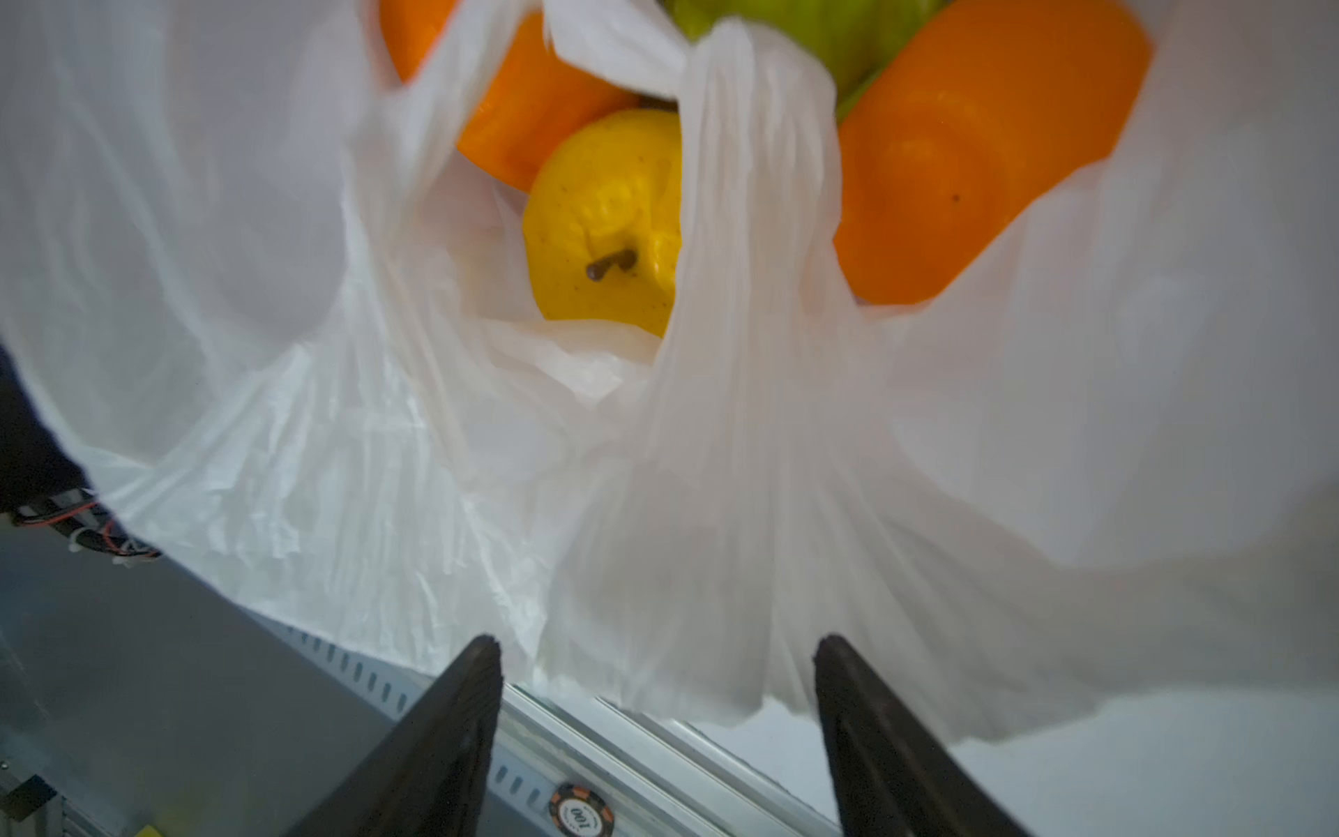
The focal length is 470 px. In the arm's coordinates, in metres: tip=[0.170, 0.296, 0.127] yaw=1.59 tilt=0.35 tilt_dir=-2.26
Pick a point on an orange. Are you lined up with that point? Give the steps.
Orange: at (1001, 100)
Going straight down, the gripper lands at: (716, 455)
Offset right in the image ≈ 0.065 m
Offset up in the image ≈ 0.106 m
Image right, in the arm's axes = (cos(yaw), sin(yaw)) = (cos(1.59), sin(1.59)) = (-0.019, 1.000)
Image up, in the arm's axes = (-sin(yaw), cos(yaw)) = (-1.000, -0.019)
Move = offset right · image right + offset up · image up = 0.065 · (-0.019, 1.000) + 0.106 · (-1.000, -0.019) = (-0.107, 0.063) m
Target = tip + move = (0.170, 0.296) + (-0.107, 0.063) = (0.063, 0.359) m
Length of the move = √((-0.107)² + 0.063²) = 0.124 m
Lined up (within 0.02 m)? 0.124 ≥ 0.02, so no
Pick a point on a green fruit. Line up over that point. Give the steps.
Green fruit: at (853, 33)
Going straight down, the gripper lands at: (716, 455)
Offset right in the image ≈ 0.035 m
Offset up in the image ≈ 0.123 m
Image right, in the arm's axes = (cos(yaw), sin(yaw)) = (cos(1.59), sin(1.59)) = (-0.019, 1.000)
Image up, in the arm's axes = (-sin(yaw), cos(yaw)) = (-1.000, -0.019)
Move = offset right · image right + offset up · image up = 0.035 · (-0.019, 1.000) + 0.123 · (-1.000, -0.019) = (-0.124, 0.033) m
Target = tip + move = (0.170, 0.296) + (-0.124, 0.033) = (0.046, 0.329) m
Length of the move = √((-0.124)² + 0.033²) = 0.128 m
Lined up before moving (within 0.02 m)? 0.128 ≥ 0.02, so no
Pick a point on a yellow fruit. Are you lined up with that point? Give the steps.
Yellow fruit: at (602, 210)
Going straight down, the gripper lands at: (716, 455)
Offset right in the image ≈ -0.024 m
Offset up in the image ≈ 0.086 m
Image right, in the arm's axes = (cos(yaw), sin(yaw)) = (cos(1.59), sin(1.59)) = (-0.019, 1.000)
Image up, in the arm's axes = (-sin(yaw), cos(yaw)) = (-1.000, -0.019)
Move = offset right · image right + offset up · image up = -0.024 · (-0.019, 1.000) + 0.086 · (-1.000, -0.019) = (-0.086, -0.026) m
Target = tip + move = (0.170, 0.296) + (-0.086, -0.026) = (0.084, 0.270) m
Length of the move = √((-0.086)² + (-0.026)²) = 0.090 m
Lined up (within 0.02 m)? 0.090 ≥ 0.02, so no
